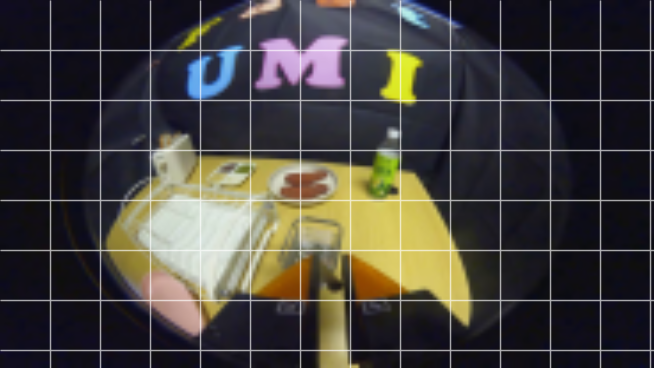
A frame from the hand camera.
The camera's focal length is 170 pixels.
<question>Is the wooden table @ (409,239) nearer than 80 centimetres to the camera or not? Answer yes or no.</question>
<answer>yes</answer>
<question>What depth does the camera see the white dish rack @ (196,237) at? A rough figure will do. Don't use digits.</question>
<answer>twenty-seven centimetres</answer>
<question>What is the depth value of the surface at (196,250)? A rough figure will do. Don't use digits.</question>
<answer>twenty-four centimetres</answer>
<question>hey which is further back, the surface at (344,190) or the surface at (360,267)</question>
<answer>the surface at (344,190)</answer>
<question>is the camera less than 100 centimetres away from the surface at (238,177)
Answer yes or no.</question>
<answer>yes</answer>
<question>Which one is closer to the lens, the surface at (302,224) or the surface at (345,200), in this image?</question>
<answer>the surface at (302,224)</answer>
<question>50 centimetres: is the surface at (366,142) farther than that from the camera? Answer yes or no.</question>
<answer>yes</answer>
